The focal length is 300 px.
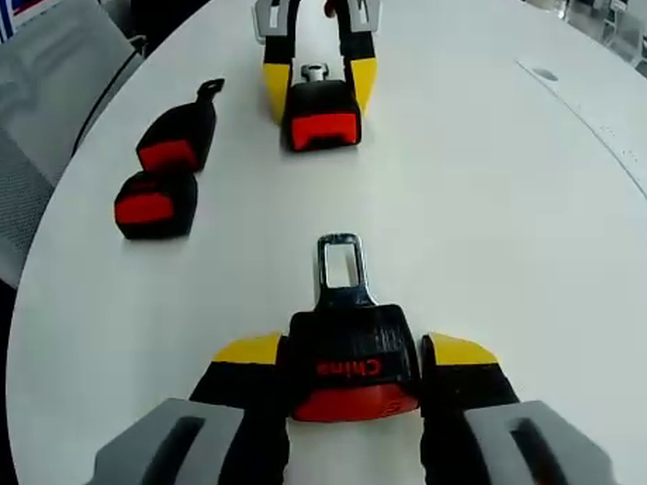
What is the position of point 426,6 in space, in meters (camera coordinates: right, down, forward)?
(0.210, -0.486, 0.446)

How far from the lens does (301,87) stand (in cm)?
20.5

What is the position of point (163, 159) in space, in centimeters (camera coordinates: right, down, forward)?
(-11.5, -5.6, 18.5)

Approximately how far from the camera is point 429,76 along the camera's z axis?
0.860 ft

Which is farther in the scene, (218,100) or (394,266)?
(218,100)

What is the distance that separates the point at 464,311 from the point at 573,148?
207 millimetres

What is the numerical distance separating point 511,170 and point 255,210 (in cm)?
17.8

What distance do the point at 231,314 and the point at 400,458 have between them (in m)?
0.102

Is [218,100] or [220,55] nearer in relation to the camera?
[218,100]

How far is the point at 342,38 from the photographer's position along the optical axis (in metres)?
0.193

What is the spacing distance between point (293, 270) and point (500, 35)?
532 millimetres

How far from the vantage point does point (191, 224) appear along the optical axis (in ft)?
0.560

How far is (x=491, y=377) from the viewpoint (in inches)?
2.83

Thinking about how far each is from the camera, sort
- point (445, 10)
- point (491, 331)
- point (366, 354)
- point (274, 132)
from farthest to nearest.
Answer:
point (445, 10), point (274, 132), point (491, 331), point (366, 354)

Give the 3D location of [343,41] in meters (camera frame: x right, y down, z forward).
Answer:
(0.014, -0.155, 0.192)

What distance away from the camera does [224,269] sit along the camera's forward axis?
0.153 meters

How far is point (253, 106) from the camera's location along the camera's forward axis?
244mm

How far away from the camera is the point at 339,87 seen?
200 mm

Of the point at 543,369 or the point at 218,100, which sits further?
the point at 218,100

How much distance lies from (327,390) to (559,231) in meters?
0.167

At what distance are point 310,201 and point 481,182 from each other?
0.371 feet

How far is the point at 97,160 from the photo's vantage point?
0.226 meters

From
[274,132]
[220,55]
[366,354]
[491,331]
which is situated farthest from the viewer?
[220,55]
